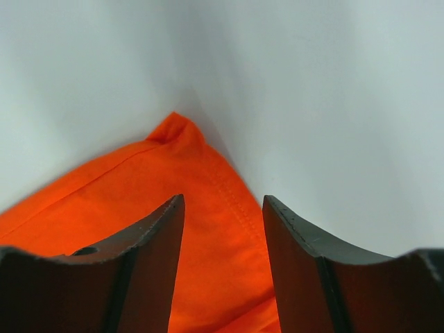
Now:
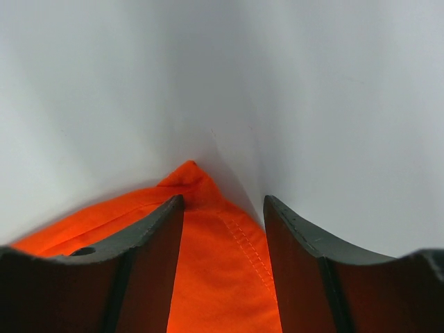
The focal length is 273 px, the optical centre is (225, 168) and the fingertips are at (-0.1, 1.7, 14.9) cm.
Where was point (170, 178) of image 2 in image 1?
[158, 131]
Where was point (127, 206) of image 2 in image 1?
[120, 158]
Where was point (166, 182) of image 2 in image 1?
[154, 135]
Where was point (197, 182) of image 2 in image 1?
[182, 133]
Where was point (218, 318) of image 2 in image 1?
[203, 263]
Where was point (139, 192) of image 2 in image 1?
[131, 146]
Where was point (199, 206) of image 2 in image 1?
[183, 154]
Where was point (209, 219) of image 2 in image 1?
[192, 166]
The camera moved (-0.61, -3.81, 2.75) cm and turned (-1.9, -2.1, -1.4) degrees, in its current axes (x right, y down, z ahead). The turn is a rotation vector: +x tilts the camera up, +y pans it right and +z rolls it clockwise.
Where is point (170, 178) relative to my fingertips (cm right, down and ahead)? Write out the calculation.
In image 1: (158, 131)
Lens distortion: small
Without the rotation = (158, 131) rotated by (1.9, 2.1, 1.4) degrees = (169, 121)
Disparity in y = 121 − 178 = -57 px
Pixels from centre = 121 − 168 = -47 px
Depth = (focal length × move down − pixels from centre × move ahead) / disparity = (273 × (-3.81) − (-47) × 2.75) / (-57) = (-1040.13 − (-129.25)) / (-57) = -910.88 / (-57) = 16.0 cm
Right of the camera = (x − centre x) × depth / focal length = (170 − 225) × 16.0 / 273 = -3.2 cm
Down from the camera = (y − centre y) × depth / focal length = (178 − 168) × 16.0 / 273 = 0.6 cm
From the fingertips = (right, down, depth) − fingertips = (-3.2, 0.6, 16.0) − (-0.1, 1.7, 14.9) = (-3.1, -1.1, 1.1) cm
Would the fingertips close on that exact spot? no
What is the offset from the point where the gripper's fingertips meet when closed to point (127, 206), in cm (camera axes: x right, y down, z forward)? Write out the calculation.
In image 1: (120, 158)
Lens distortion: small
Without the rotation = (120, 158) rotated by (1.9, 2.1, 1.4) degrees = (132, 147)
Disparity in y = 147 − 206 = -59 px
Pixels from centre = 147 − 168 = -21 px
Depth = (focal length × move down − pixels from centre × move ahead) / disparity = (273 × (-3.81) − (-21) × 2.75) / (-59) = (-1040.13 − (-57.75)) / (-59) = -982.38 / (-59) = 16.7 cm
Right of the camera = (x − centre x) × depth / focal length = (127 − 225) × 16.7 / 273 = -6.0 cm
Down from the camera = (y − centre y) × depth / focal length = (206 − 168) × 16.7 / 273 = 2.3 cm
From the fingertips = (right, down, depth) − fingertips = (-6.0, 2.3, 16.7) − (-0.1, 1.7, 14.9) = (-5.9, 0.6, 1.8) cm
Would the fingertips close on that exact spot? no
